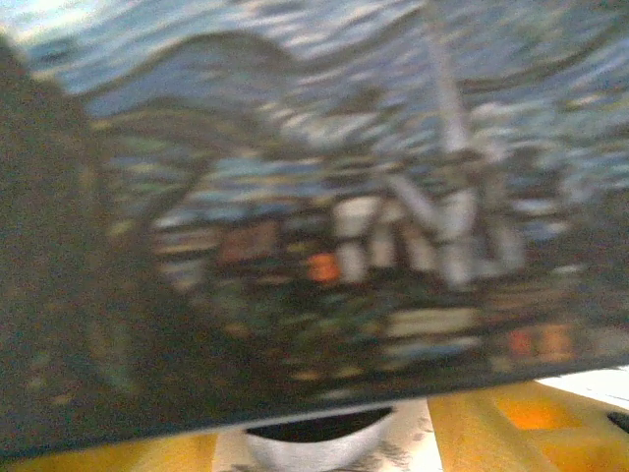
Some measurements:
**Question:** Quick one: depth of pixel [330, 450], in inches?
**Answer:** 3.6

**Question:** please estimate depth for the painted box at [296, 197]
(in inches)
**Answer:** 1.4

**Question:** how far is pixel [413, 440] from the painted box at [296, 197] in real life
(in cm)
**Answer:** 9.6

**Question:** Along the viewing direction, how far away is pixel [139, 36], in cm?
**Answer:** 3.7

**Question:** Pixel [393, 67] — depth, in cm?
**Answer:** 3.9

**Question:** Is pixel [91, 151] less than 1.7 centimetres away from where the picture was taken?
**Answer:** No

